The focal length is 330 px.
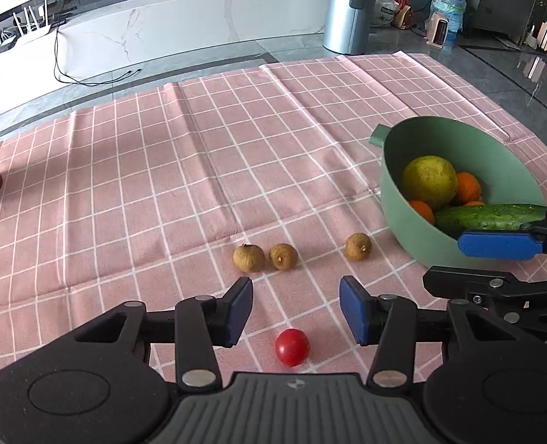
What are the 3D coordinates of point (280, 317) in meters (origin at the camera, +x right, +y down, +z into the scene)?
(0.006, 0.081, 0.268)

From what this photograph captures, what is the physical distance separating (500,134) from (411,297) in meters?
0.398

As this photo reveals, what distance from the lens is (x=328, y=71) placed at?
548mm

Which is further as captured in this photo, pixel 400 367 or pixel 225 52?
pixel 225 52

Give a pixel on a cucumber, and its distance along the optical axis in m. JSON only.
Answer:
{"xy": [490, 216], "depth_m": 0.250}

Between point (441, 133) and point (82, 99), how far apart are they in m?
1.462

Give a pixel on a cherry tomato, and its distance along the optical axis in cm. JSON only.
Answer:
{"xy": [292, 347], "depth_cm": 23.2}

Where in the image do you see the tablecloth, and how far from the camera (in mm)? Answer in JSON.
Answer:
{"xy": [207, 160], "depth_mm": 384}

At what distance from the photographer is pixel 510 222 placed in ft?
0.761

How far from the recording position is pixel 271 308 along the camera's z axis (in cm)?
27.3

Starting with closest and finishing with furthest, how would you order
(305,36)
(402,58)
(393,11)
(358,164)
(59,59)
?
(358,164) → (402,58) → (59,59) → (305,36) → (393,11)

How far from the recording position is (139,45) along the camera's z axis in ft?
4.389

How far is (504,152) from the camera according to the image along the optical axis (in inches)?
12.14

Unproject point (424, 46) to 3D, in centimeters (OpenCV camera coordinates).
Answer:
(99.3, -116.6, 177.1)

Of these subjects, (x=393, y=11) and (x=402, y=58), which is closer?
(x=402, y=58)

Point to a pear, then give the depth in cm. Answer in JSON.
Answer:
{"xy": [429, 181], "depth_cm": 29.9}

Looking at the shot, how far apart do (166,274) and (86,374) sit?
0.789ft

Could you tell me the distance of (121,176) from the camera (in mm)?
364

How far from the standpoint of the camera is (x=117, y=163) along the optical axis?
1.241ft

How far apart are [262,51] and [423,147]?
1420mm

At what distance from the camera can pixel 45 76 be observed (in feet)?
3.921

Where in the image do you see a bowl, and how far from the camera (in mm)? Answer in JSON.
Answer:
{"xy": [399, 194], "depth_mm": 250}
